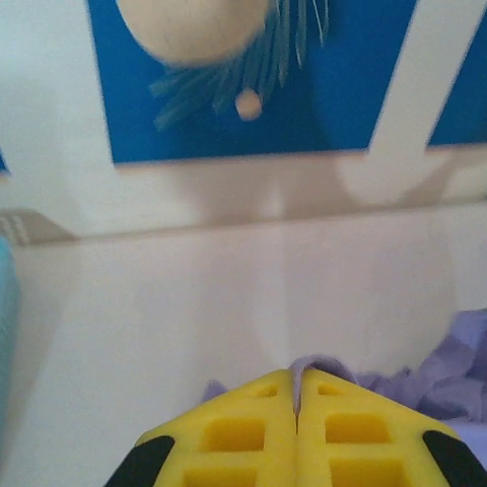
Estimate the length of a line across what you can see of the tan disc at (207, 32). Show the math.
True size: about 15.0 cm
Edges: (131, 32), (258, 32)
Apparent size = 258 - 131 = 127 px
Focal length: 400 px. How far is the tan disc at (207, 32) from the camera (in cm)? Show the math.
Distance = focal length * true size / apparent size = 400 * 15.0 / 127 = 47.2 cm
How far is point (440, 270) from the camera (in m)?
0.70
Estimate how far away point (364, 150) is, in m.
0.70
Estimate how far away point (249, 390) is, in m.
0.08
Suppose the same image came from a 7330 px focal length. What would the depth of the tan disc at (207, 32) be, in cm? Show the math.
Distance = focal length * true size / apparent size = 7330 * 15.0 / 127 = 865.7 cm
